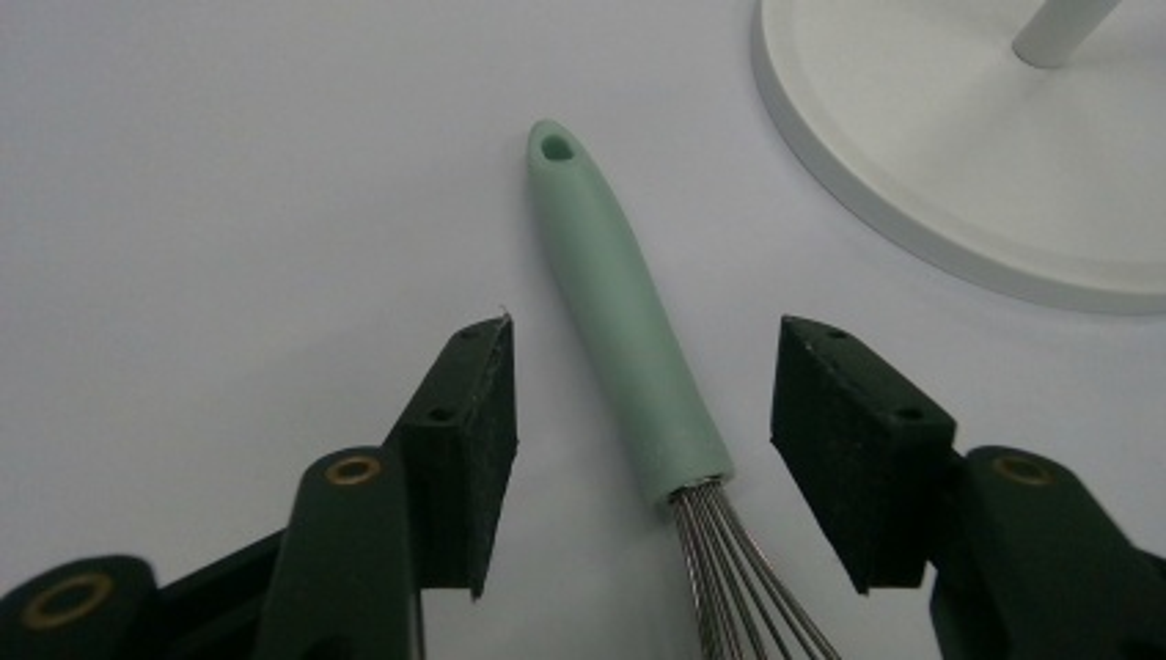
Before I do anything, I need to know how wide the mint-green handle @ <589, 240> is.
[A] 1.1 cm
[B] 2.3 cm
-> [B]
